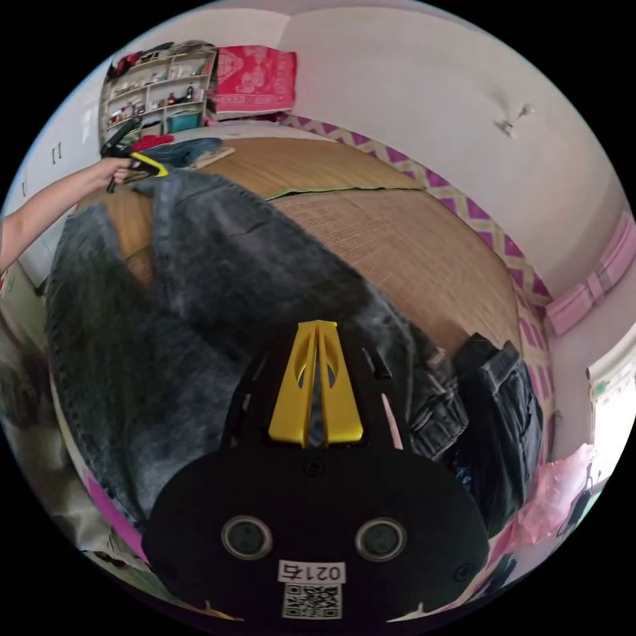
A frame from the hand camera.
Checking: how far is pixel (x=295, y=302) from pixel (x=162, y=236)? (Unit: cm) roughly 44 cm
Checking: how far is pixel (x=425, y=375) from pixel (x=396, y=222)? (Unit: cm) roughly 80 cm
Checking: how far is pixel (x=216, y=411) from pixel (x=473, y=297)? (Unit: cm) roughly 107 cm
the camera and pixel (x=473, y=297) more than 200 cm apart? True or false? false
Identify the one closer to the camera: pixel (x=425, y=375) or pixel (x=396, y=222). pixel (x=425, y=375)
